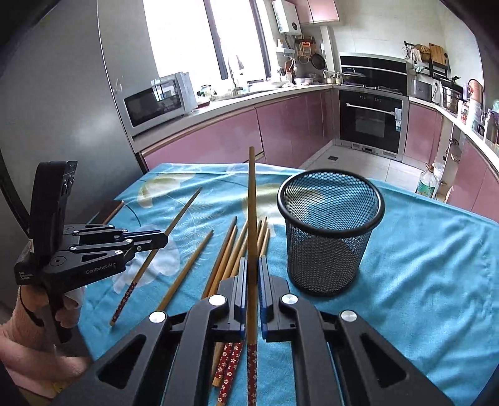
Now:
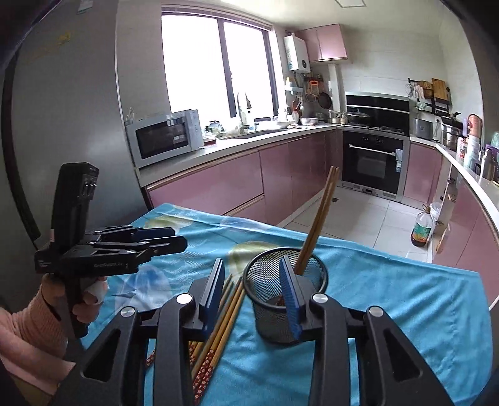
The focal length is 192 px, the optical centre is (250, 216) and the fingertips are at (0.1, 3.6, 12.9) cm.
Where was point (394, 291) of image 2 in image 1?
[429, 230]
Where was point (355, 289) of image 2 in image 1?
[390, 227]
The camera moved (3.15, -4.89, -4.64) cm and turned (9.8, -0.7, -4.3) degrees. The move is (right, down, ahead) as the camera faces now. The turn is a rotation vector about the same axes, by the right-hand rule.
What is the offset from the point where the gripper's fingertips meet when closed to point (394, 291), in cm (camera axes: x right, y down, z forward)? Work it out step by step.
Match in image 1: (429, 230)
Lens distortion: too large to triangulate
Estimated depth: about 22.5 cm
Right of the camera: about 23.2 cm
Down from the camera: about 12.1 cm
From the fingertips = (right, down, depth) - fingertips = (23.2, 12.1, 22.5) - (0.1, 3.6, 12.9) = (23.1, 8.5, 9.6) cm
Between the fingers? no
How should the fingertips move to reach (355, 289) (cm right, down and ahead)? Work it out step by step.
Match in image 1: (390, 227)
Lens distortion: too large to triangulate
Estimated depth: about 25.4 cm
Right of the camera: about 16.6 cm
Down from the camera: about 11.5 cm
From the fingertips = (right, down, depth) - fingertips = (16.6, 11.5, 25.4) - (0.1, 3.6, 12.9) = (16.5, 7.9, 12.5) cm
Between the fingers? no
